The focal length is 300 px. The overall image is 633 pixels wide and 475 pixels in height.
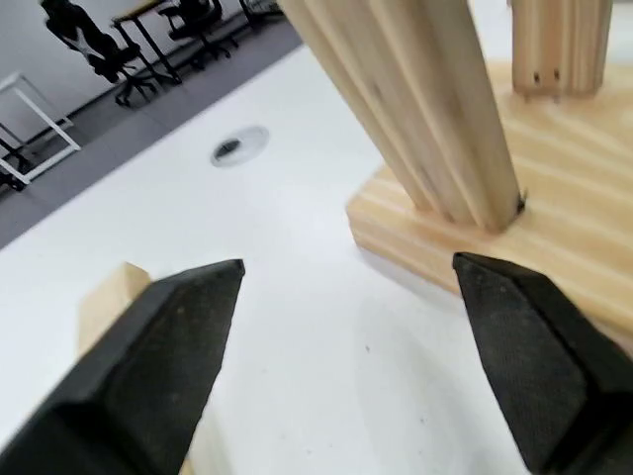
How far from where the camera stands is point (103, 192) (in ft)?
1.205

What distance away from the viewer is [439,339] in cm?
14.7

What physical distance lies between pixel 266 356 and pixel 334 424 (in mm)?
53

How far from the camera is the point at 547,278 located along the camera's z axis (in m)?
0.068

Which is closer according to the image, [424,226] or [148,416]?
[148,416]

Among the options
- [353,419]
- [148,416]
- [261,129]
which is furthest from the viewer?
[261,129]

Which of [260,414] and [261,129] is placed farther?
[261,129]

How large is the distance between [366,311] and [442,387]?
53 mm

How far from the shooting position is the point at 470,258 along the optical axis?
89 mm

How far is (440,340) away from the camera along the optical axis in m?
0.147

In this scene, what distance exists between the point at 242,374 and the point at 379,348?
7.9cm

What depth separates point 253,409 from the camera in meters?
0.156

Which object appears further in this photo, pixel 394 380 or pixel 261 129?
pixel 261 129

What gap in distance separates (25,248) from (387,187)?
1.365ft

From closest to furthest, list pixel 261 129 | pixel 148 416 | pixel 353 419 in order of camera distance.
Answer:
pixel 148 416
pixel 353 419
pixel 261 129

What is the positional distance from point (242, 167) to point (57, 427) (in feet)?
0.956

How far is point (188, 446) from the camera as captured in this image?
6.7 centimetres

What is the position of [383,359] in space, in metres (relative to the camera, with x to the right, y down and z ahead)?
(0.029, 0.053, 0.151)

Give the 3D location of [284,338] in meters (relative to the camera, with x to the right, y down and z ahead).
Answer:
(-0.025, 0.049, 0.174)

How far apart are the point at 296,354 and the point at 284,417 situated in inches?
1.21

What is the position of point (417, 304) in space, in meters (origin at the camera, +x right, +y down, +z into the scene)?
(0.050, 0.027, 0.163)

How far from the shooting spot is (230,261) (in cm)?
9.4

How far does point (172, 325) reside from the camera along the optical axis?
0.062 m
